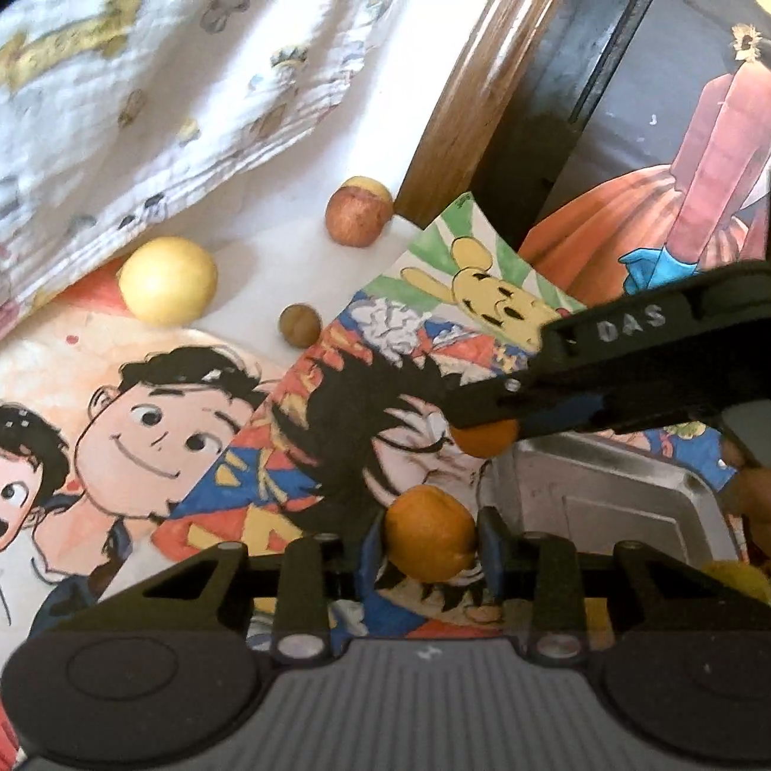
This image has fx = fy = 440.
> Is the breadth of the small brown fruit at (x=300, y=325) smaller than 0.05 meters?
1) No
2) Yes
2
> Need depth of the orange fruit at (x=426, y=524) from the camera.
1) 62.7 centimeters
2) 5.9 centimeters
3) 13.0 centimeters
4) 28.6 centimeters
3
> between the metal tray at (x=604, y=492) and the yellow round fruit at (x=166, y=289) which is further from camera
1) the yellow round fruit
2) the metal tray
2
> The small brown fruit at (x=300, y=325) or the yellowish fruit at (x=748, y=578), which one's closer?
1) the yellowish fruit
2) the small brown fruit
1
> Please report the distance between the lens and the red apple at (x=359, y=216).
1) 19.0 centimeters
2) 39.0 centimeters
2
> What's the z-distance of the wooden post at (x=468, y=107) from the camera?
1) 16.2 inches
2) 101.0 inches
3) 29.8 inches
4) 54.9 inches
1
